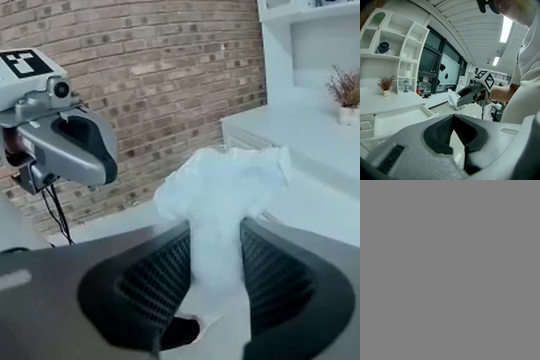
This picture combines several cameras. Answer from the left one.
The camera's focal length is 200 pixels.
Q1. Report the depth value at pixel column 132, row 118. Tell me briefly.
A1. From the lens, pixel column 132, row 118 is about 99 cm away.

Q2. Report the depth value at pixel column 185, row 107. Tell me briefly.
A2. From the lens, pixel column 185, row 107 is about 105 cm away.

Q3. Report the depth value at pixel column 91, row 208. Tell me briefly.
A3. From the lens, pixel column 91, row 208 is about 115 cm away.

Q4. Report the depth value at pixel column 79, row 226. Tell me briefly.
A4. From the lens, pixel column 79, row 226 is about 117 cm away.

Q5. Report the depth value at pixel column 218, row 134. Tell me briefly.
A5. From the lens, pixel column 218, row 134 is about 122 cm away.

